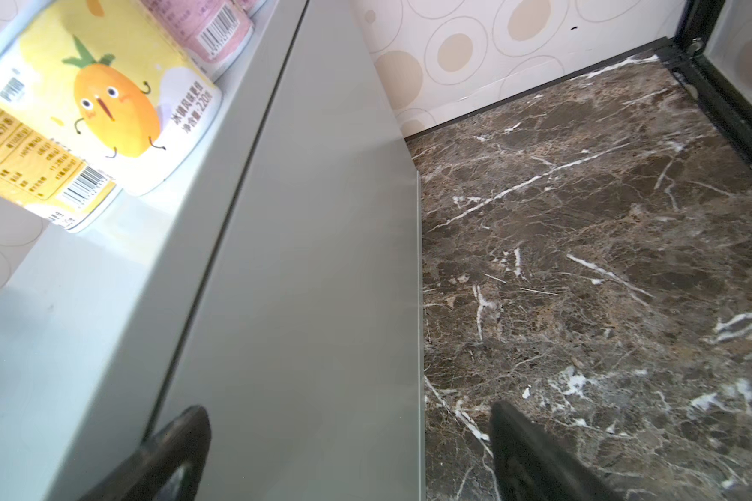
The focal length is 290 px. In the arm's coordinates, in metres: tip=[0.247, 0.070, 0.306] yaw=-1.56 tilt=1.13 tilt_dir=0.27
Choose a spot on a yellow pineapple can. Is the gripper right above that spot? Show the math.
Yellow pineapple can: pixel (81, 68)
Where the gripper would land: (479, 449)
Error right in the picture ≈ -0.062 m
Error up in the picture ≈ 0.106 m
Picture right, in the arm's axes = (cos(yaw), sin(yaw)) = (cos(-1.56), sin(-1.56)) = (0.011, -1.000)
Picture up, in the arm's axes = (-sin(yaw), cos(yaw)) = (1.000, 0.011)
Move = error right × picture right + error up × picture up = -0.062 × (0.011, -1.000) + 0.106 × (1.000, 0.011) = (0.105, 0.063) m
Goal = tip + move = (0.247, 0.070) + (0.105, 0.063) = (0.352, 0.133) m
Length of the move = √(0.105² + 0.063²) = 0.122 m
Lined up (within 0.02 m)? 0.122 ≥ 0.02, so no
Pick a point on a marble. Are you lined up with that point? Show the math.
Marble: pixel (593, 197)
Where the gripper would land: (479, 449)
Error right in the picture ≈ 0.206 m
Error up in the picture ≈ 0.256 m
Picture right, in the arm's axes = (cos(yaw), sin(yaw)) = (cos(-1.56), sin(-1.56)) = (0.011, -1.000)
Picture up, in the arm's axes = (-sin(yaw), cos(yaw)) = (1.000, 0.011)
Move = error right × picture right + error up × picture up = 0.206 × (0.011, -1.000) + 0.256 × (1.000, 0.011) = (0.258, -0.203) m
Goal = tip + move = (0.247, 0.070) + (0.258, -0.203) = (0.505, -0.133) m
Length of the move = √(0.258² + (-0.203)²) = 0.328 m
Lined up (within 0.02 m)? 0.328 ≥ 0.02, so no
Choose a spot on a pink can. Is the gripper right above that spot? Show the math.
Pink can: pixel (210, 25)
Where the gripper would land: (479, 449)
Error right in the picture ≈ -0.050 m
Error up in the picture ≈ 0.188 m
Picture right, in the arm's axes = (cos(yaw), sin(yaw)) = (cos(-1.56), sin(-1.56)) = (0.011, -1.000)
Picture up, in the arm's axes = (-sin(yaw), cos(yaw)) = (1.000, 0.011)
Move = error right × picture right + error up × picture up = -0.050 × (0.011, -1.000) + 0.188 × (1.000, 0.011) = (0.187, 0.052) m
Goal = tip + move = (0.247, 0.070) + (0.187, 0.052) = (0.434, 0.122) m
Length of the move = √(0.187² + 0.052²) = 0.194 m
Lined up (within 0.02 m)? 0.194 ≥ 0.02, so no
